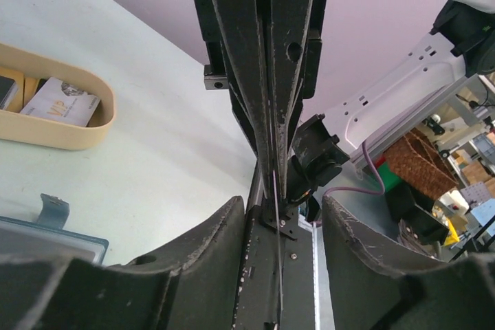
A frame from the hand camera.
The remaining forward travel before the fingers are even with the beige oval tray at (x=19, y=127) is 124 mm.
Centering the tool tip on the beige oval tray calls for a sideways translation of 250 mm left.
